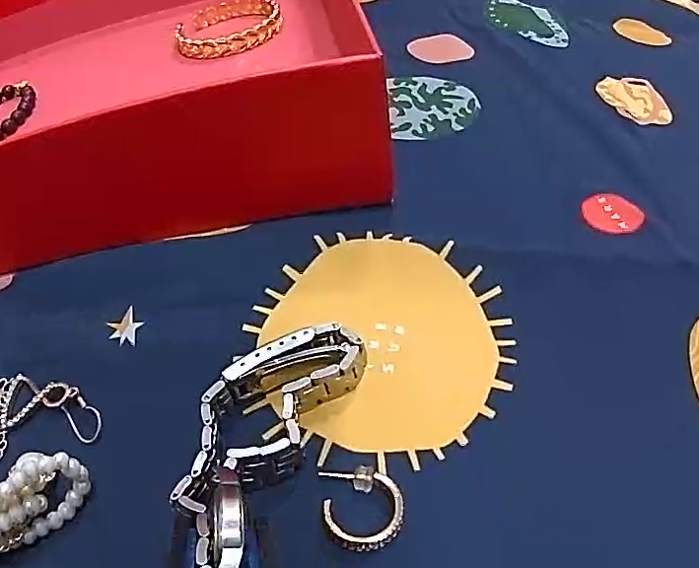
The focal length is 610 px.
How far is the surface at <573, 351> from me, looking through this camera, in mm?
The estimated depth of the surface at <573, 351> from the camera is 146 mm.

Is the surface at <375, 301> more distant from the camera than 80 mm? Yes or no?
yes

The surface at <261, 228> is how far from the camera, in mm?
The camera's distance to the surface at <261, 228> comes out to 182 mm.

